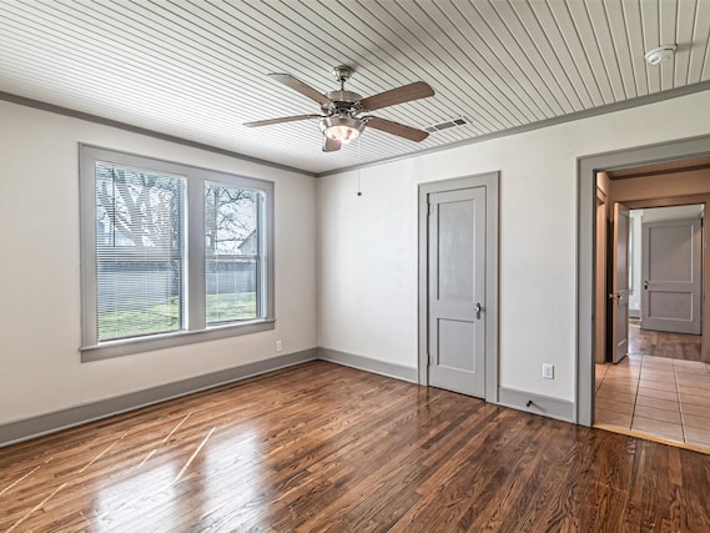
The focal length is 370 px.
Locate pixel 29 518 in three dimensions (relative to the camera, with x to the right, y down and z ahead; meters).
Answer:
(-1.84, 1.42, 2.08)

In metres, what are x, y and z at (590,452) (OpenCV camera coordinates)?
(1.78, 1.40, 2.85)

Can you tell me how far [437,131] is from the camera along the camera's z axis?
3777 millimetres

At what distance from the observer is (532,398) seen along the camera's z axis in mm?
3622

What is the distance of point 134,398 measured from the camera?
11.9 ft

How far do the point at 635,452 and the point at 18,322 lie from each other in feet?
16.1

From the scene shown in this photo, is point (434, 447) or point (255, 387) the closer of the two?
point (434, 447)

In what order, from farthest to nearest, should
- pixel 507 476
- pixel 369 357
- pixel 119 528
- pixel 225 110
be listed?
pixel 369 357 → pixel 225 110 → pixel 507 476 → pixel 119 528

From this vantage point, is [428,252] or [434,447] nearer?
[434,447]

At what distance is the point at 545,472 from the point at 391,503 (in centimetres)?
115

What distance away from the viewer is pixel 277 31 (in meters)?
2.14

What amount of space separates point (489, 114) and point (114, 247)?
146 inches

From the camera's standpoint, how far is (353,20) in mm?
2045

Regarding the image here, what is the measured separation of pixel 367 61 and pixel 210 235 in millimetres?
2750

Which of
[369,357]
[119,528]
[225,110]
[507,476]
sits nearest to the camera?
[119,528]

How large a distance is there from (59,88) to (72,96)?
147 mm

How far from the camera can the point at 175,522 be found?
2057 millimetres

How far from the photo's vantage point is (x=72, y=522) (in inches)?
80.8

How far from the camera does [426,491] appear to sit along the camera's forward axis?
7.79 ft

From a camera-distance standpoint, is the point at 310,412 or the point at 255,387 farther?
the point at 255,387

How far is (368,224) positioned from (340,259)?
0.70 metres

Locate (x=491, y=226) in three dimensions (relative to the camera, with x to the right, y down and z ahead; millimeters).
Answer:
(1404, -412, 3881)

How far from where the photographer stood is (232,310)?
4606 mm
